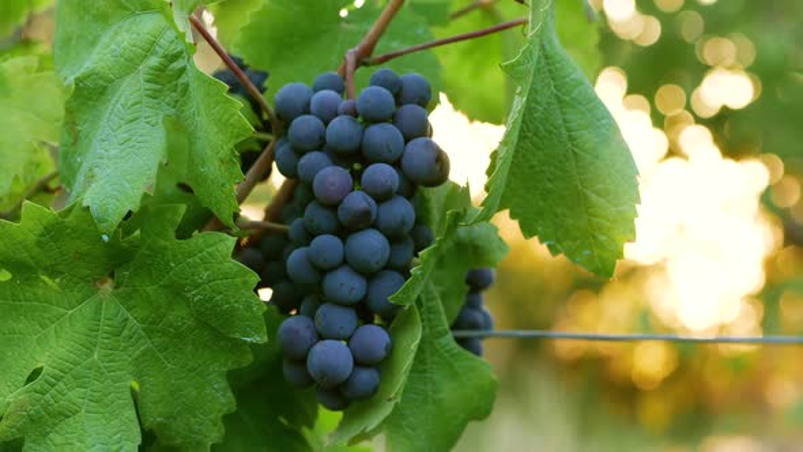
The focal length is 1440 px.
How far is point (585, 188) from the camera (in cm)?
49.5
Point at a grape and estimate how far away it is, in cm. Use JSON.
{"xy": [368, 251], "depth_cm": 47.4}
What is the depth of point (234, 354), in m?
0.451
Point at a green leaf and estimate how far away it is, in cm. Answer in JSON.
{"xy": [388, 383], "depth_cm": 47.5}
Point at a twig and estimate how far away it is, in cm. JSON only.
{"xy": [444, 41], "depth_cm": 52.2}
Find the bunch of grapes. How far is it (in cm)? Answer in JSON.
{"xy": [346, 225], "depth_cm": 47.6}
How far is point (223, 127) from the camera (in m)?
0.439
